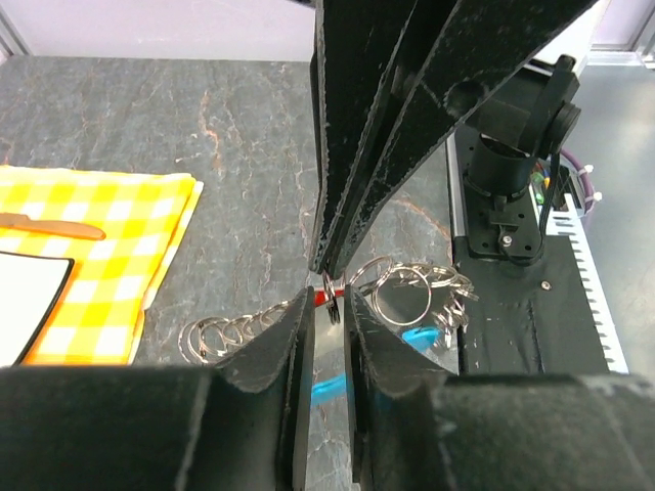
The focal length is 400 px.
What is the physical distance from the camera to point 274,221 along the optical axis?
0.42 metres

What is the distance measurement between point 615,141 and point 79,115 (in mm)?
699

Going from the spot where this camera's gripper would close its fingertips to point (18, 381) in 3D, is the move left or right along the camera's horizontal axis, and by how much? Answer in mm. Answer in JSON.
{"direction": "left", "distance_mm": 24}

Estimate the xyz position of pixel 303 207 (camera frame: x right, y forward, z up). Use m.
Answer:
(-0.032, 0.435, 0.043)

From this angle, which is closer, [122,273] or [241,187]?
[122,273]

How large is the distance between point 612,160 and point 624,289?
180mm

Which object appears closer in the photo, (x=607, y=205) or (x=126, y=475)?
(x=126, y=475)

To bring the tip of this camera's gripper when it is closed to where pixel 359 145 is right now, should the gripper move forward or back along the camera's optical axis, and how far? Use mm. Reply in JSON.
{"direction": "back", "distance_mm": 46}

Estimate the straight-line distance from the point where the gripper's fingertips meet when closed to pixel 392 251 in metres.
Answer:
0.26

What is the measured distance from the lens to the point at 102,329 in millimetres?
347

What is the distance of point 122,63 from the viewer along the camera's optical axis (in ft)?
2.06

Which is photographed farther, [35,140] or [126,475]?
[35,140]

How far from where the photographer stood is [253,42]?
63.0 centimetres

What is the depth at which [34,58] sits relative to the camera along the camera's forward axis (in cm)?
64.9

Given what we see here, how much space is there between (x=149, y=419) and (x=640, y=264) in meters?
0.46

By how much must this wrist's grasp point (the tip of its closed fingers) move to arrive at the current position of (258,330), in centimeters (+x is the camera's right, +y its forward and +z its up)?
(-6.4, 20.2, -5.5)

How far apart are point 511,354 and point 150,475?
0.35 m

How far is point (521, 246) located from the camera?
1.250 ft

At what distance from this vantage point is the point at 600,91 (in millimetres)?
536

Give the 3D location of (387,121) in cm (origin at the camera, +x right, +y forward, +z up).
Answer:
(1.3, 9.7, 3.0)

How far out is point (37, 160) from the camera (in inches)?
19.63

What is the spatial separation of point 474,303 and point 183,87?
0.50 m

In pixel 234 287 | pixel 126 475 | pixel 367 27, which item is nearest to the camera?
pixel 126 475

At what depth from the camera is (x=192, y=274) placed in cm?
38.9

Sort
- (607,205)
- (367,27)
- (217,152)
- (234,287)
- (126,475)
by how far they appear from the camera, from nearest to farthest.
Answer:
(126,475) → (367,27) → (234,287) → (607,205) → (217,152)

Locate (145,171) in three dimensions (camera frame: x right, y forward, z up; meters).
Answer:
(-0.224, 0.478, 0.090)

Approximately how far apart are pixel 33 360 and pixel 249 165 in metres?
0.28
